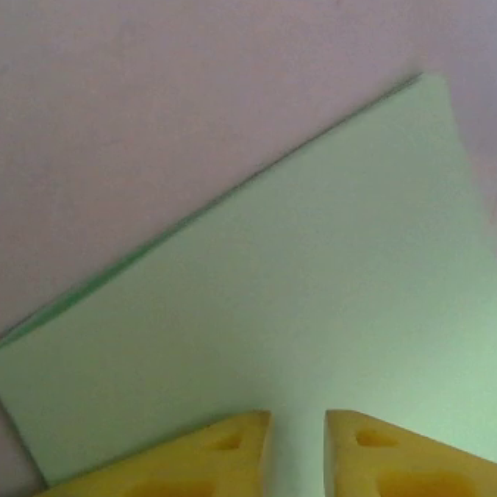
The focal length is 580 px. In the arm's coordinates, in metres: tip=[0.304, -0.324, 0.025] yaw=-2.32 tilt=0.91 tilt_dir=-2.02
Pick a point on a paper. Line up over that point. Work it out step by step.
Paper: at (340, 283)
Where the gripper would land: (263, 424)
Error right in the picture ≈ 0.021 m
Error up in the picture ≈ 0.020 m
Picture right, in the arm's axes = (cos(yaw), sin(yaw)) = (cos(-2.32), sin(-2.32)) = (-0.681, -0.732)
Picture up, in the arm's axes = (-sin(yaw), cos(yaw)) = (0.732, -0.681)
Move = error right × picture right + error up × picture up = 0.021 × (-0.681, -0.732) + 0.020 × (0.732, -0.681) = (0.000, -0.029) m
Target = tip + move = (0.304, -0.324) + (0.000, -0.029) = (0.304, -0.353) m
Length of the move = √(0.000² + (-0.029)²) = 0.029 m
Already lined up (within 0.02 m)? 0.029 ≥ 0.02, so no
